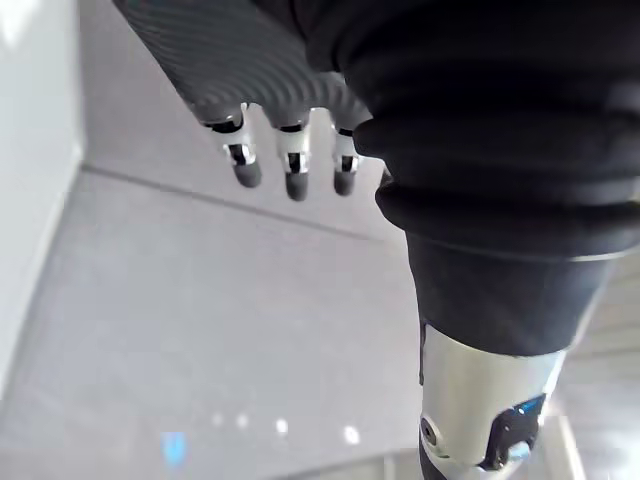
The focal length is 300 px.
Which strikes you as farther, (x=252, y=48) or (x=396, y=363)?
(x=396, y=363)

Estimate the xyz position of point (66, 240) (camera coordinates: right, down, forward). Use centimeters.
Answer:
(-50.1, -1.6, 57.9)

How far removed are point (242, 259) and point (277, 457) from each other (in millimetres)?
438

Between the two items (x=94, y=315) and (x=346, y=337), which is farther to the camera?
(x=346, y=337)

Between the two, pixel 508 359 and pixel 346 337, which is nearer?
pixel 508 359

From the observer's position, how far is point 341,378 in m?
0.765

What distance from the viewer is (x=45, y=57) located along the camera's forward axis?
1.014ft

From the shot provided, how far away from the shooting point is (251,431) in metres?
0.618

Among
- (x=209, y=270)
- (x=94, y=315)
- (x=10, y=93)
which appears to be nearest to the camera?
(x=10, y=93)

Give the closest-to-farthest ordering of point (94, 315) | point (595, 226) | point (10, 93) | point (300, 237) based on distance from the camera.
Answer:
point (595, 226) < point (10, 93) < point (94, 315) < point (300, 237)

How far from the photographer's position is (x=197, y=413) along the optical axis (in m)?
0.583

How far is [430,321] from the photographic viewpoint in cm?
7.6

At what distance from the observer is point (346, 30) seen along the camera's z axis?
54 millimetres

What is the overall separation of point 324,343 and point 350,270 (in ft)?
0.804

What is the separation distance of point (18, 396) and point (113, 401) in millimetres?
130

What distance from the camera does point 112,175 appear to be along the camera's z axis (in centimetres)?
67.4

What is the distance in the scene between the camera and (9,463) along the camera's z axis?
1.404ft

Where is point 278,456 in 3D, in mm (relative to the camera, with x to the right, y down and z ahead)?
(-104, 427, 624)

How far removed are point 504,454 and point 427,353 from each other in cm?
3.3

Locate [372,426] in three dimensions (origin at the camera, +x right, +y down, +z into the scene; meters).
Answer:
(0.108, 0.443, 0.757)

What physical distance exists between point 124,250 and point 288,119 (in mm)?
651

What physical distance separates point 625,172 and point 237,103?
11.2cm

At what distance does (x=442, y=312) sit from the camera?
0.226ft
